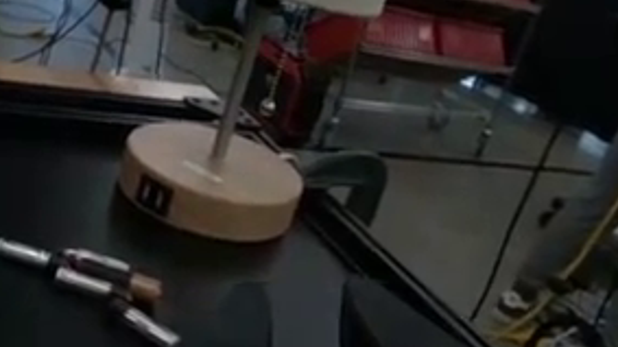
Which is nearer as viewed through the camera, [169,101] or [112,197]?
[112,197]

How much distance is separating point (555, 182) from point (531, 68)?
0.620m

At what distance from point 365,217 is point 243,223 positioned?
0.185 metres

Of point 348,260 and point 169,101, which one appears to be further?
point 169,101

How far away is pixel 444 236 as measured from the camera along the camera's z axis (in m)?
2.875

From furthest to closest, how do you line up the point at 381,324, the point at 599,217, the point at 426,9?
the point at 426,9, the point at 599,217, the point at 381,324

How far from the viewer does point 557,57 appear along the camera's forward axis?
384.4cm

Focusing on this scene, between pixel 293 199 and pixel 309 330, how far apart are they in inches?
4.92

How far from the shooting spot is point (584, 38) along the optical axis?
12.211ft

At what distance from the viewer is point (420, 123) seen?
12.593 ft

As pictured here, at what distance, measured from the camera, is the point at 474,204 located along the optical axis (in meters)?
3.357

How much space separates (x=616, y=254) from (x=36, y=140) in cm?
213.8

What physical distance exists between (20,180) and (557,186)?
3.721 meters

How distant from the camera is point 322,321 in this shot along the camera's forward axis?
0.448m

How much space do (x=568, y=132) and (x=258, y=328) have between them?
166.97 inches

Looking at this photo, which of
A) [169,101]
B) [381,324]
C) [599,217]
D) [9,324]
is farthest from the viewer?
[599,217]

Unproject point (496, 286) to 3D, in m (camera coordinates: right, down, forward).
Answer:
(0.659, 0.408, 2.612)

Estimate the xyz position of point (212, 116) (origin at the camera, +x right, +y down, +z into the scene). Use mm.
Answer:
(-99, -57, 715)

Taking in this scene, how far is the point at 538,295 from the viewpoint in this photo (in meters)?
2.257

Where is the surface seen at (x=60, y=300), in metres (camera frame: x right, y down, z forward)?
(-0.138, 0.070, 0.375)

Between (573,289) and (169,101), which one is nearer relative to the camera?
(169,101)

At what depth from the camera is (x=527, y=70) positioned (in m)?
3.978

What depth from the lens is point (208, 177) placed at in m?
0.512
